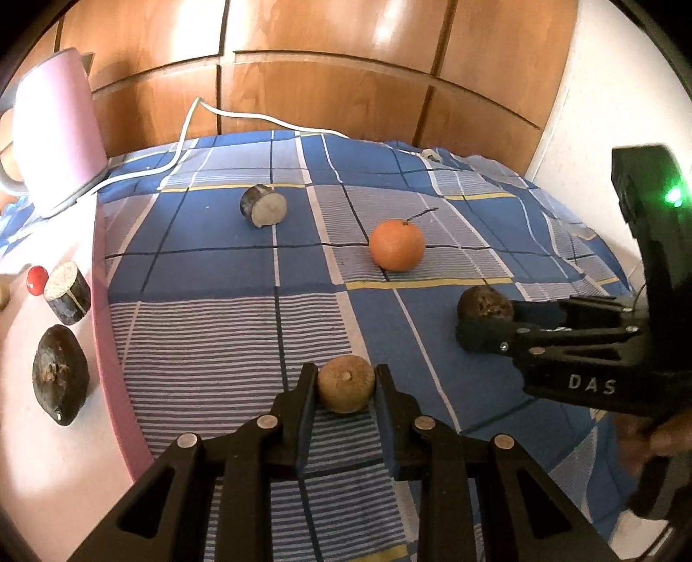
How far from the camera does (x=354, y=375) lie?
10.5 cm

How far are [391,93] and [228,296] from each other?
1.561 ft

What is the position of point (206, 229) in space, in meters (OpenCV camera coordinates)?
(-0.113, -0.059, 0.193)

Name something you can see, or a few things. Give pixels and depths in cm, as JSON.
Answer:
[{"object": "blue checked cloth", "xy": [208, 329], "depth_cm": 13.4}, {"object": "small tan fruit", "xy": [345, 389], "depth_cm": 10.3}]

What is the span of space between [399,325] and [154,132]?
0.522 metres

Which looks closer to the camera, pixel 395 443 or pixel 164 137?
pixel 395 443

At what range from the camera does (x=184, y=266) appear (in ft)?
0.533

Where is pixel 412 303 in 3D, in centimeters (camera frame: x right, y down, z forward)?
(4.6, 0.2, 17.4)

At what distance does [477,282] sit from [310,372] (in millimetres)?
165

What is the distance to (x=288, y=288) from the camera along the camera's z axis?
0.166 meters

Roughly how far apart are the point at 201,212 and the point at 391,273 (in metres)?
0.175

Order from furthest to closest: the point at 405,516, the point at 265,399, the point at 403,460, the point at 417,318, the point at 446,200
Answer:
the point at 446,200, the point at 417,318, the point at 265,399, the point at 405,516, the point at 403,460

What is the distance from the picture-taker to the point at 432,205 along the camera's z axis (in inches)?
11.37

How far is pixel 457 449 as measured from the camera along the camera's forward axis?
0.201ft

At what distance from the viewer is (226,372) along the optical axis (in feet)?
0.392

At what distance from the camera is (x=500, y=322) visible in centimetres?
12.8

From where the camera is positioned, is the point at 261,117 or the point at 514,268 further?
the point at 261,117

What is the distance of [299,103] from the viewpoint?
1.205 ft
